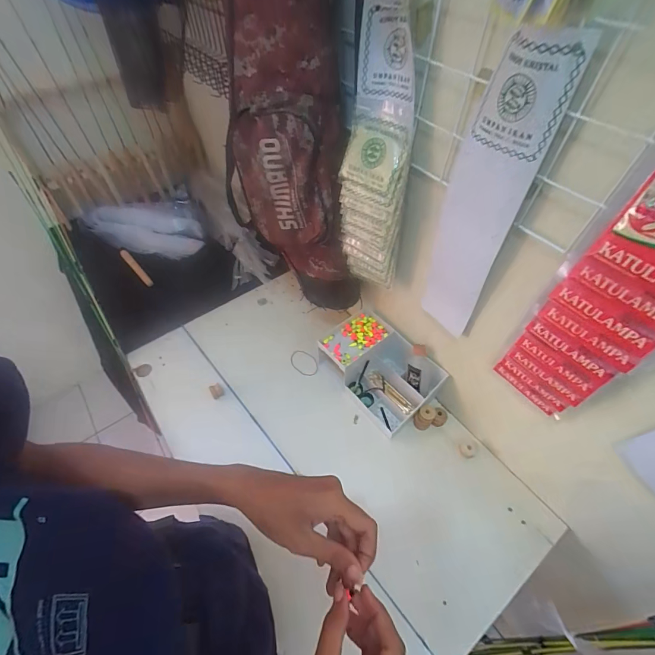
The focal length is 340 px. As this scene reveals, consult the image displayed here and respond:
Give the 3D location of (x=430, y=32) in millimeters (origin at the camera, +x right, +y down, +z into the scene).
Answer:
(116, -333, 385)

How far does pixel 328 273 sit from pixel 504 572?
0.60 m

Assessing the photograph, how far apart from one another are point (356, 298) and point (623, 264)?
44.9cm

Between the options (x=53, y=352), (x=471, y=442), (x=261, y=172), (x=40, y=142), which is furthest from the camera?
(x=53, y=352)

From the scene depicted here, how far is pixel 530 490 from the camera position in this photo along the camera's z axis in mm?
606

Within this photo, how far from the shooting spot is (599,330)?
34.9 cm

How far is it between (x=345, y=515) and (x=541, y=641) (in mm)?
517

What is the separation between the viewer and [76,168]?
0.98 metres

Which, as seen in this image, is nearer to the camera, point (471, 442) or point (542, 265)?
point (542, 265)

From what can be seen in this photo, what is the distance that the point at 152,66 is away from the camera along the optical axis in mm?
795

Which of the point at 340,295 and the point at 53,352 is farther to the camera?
the point at 53,352

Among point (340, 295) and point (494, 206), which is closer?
point (494, 206)

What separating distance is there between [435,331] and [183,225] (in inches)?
30.97

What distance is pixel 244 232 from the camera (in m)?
1.03

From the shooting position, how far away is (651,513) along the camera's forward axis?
0.44m

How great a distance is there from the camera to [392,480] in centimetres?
72.0

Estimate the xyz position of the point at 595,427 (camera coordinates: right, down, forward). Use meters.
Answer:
(0.350, 0.130, 0.444)

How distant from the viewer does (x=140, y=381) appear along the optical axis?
755 millimetres

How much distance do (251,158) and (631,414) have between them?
0.61 metres

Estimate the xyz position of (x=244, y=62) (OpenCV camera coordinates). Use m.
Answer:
(-0.111, -0.355, 0.456)

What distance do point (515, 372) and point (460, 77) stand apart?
0.38 meters

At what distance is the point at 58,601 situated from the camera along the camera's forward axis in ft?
0.76

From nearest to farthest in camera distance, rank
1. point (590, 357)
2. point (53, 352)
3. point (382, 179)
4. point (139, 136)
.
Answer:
point (590, 357)
point (382, 179)
point (139, 136)
point (53, 352)
